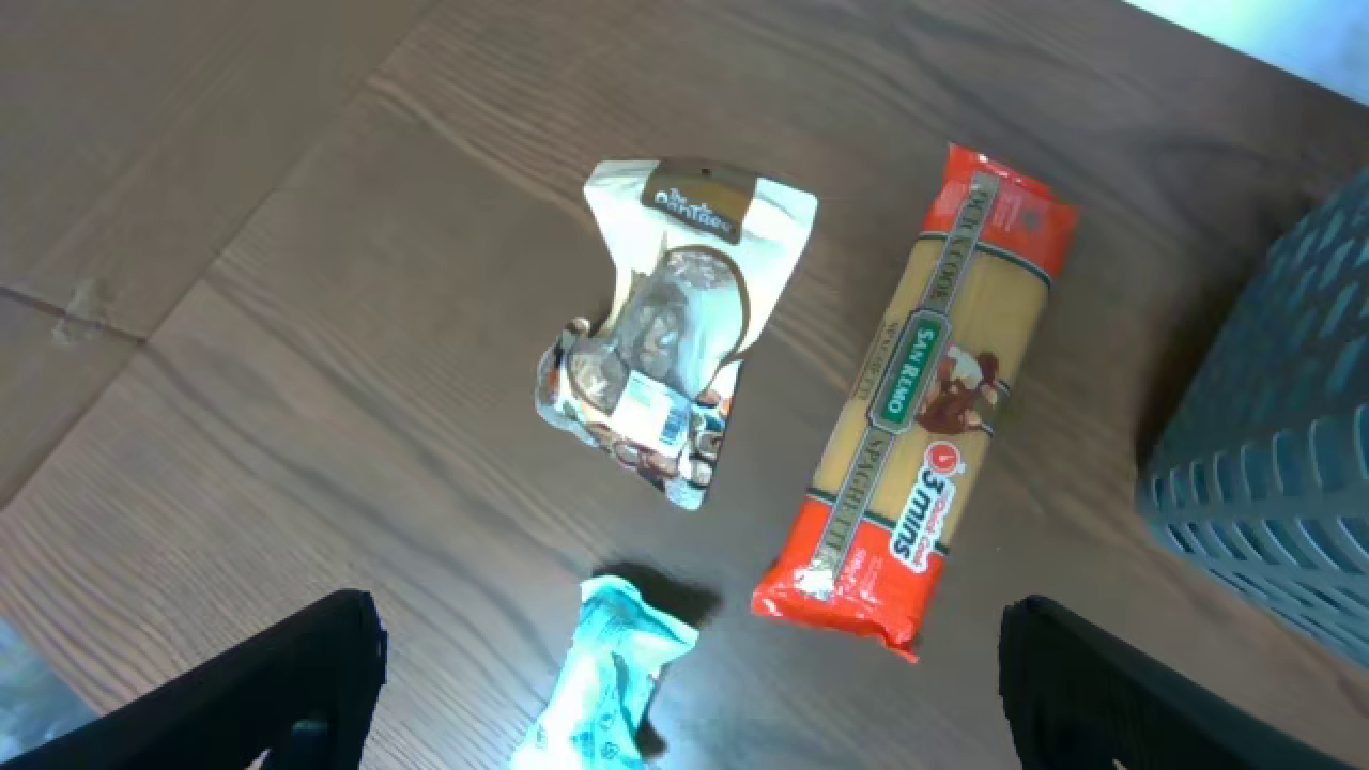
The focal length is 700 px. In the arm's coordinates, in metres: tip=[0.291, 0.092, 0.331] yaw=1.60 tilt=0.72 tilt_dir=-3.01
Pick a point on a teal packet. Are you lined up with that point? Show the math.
Teal packet: pixel (629, 640)
Where the gripper would land if it went straight down: (735, 584)
Offset right in the picture: about -0.057 m
Offset up in the picture: about -0.029 m
Picture right, in the arm's axes = (cos(yaw), sin(yaw)) = (cos(1.60), sin(1.60)) = (-0.029, 1.000)
Picture up, in the arm's axes = (-sin(yaw), cos(yaw)) = (-1.000, -0.029)
Move = offset right * picture right + offset up * picture up = -0.057 * (-0.029, 1.000) + (-0.029) * (-1.000, -0.029) = (0.031, -0.056) m
New position = tip + move = (0.291, 0.092) + (0.031, -0.056) = (0.322, 0.036) m
Length of the move = sqrt(0.031^2 + (-0.056)^2) = 0.064 m
Lined up (within 0.02 m)? 0.064 >= 0.02, so no
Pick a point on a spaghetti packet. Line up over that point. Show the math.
Spaghetti packet: pixel (852, 576)
Where the gripper would land if it went straight down: (735, 584)
Offset right in the picture: about 0.066 m
Offset up in the picture: about 0.006 m
Picture right, in the arm's axes = (cos(yaw), sin(yaw)) = (cos(1.60), sin(1.60)) = (-0.029, 1.000)
Picture up, in the arm's axes = (-sin(yaw), cos(yaw)) = (-1.000, -0.029)
Move = offset right * picture right + offset up * picture up = 0.066 * (-0.029, 1.000) + 0.006 * (-1.000, -0.029) = (-0.008, 0.066) m
New position = tip + move = (0.291, 0.092) + (-0.008, 0.066) = (0.283, 0.158) m
Length of the move = sqrt((-0.008)^2 + 0.066^2) = 0.066 m
Lined up before moving (within 0.02 m)? 0.066 >= 0.02, so no
